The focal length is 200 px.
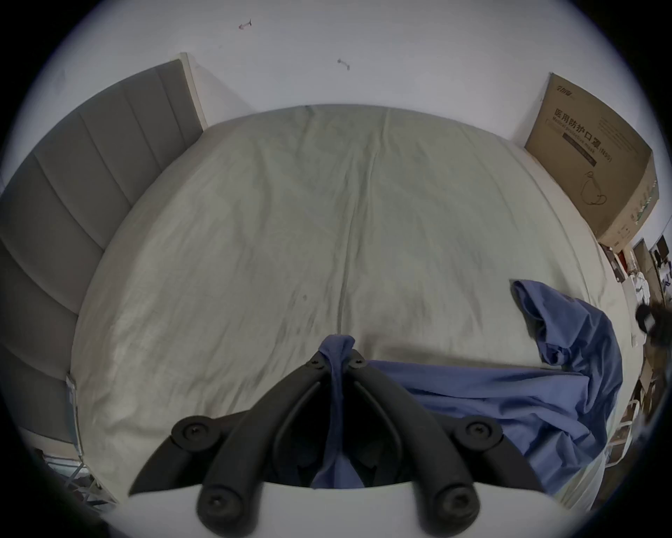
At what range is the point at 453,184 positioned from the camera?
291mm

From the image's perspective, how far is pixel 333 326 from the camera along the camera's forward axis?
6.91 inches

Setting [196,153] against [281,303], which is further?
[196,153]

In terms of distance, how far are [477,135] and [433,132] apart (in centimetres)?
26.3

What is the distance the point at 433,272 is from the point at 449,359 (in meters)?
0.09

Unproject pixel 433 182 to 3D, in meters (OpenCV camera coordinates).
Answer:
(0.164, -0.147, 0.290)

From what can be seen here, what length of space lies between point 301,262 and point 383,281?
88 millimetres

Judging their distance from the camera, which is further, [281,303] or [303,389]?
[281,303]

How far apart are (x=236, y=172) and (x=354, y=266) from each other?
0.30m

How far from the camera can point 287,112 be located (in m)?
0.52

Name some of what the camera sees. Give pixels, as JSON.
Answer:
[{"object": "headboard", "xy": [71, 204]}]

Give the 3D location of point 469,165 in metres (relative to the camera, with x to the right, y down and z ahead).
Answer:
(0.296, -0.232, 0.339)

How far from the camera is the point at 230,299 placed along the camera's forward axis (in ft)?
0.62

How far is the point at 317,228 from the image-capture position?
23.5cm

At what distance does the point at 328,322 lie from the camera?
0.583 ft

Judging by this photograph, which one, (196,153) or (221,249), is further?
(196,153)

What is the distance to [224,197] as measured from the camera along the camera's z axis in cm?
27.8

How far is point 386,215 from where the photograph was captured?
0.806ft
